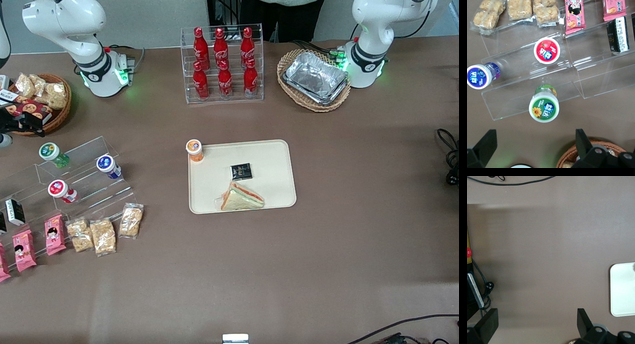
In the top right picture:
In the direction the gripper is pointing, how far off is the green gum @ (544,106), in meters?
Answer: 0.088 meters
